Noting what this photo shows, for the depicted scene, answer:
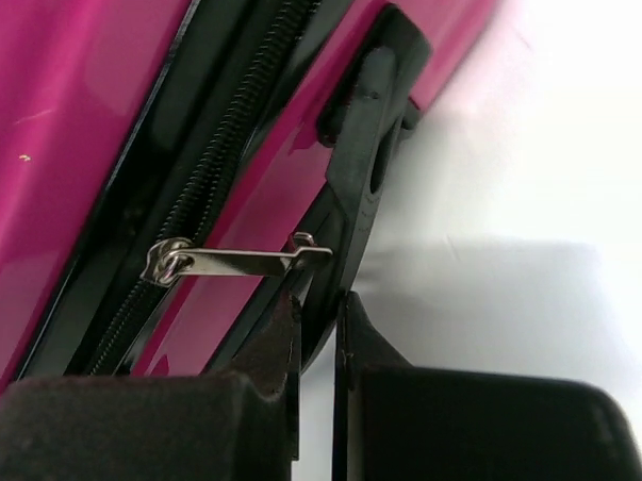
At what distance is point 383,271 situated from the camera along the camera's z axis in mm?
195

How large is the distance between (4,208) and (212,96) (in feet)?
0.170

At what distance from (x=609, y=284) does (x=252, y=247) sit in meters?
0.128

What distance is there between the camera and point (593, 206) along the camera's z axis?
0.156 metres

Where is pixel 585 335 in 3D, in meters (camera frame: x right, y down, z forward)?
(0.096, 0.035, 0.153)

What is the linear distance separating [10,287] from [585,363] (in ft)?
0.588

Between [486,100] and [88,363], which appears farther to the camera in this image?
[486,100]

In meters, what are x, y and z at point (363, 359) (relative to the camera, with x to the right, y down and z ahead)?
(0.009, 0.025, 0.089)

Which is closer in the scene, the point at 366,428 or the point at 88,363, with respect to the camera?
the point at 366,428

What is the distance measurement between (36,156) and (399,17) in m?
0.102

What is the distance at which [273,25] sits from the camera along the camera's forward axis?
0.340 feet

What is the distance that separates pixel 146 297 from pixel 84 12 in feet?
0.227

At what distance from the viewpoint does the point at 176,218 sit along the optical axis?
11.0cm

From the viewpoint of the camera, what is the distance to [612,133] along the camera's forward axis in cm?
15.5

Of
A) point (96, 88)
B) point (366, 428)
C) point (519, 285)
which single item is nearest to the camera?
point (366, 428)

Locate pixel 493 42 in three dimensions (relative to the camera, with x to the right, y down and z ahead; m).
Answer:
(0.074, -0.085, 0.180)

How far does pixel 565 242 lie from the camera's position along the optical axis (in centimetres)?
15.9

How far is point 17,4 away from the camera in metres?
0.077

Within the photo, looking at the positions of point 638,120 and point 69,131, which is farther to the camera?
point 638,120

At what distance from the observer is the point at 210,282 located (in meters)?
0.131

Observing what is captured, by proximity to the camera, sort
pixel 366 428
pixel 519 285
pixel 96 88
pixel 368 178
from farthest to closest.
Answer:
pixel 519 285, pixel 368 178, pixel 96 88, pixel 366 428

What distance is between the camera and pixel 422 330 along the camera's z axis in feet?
0.601

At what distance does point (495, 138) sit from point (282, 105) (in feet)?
0.341
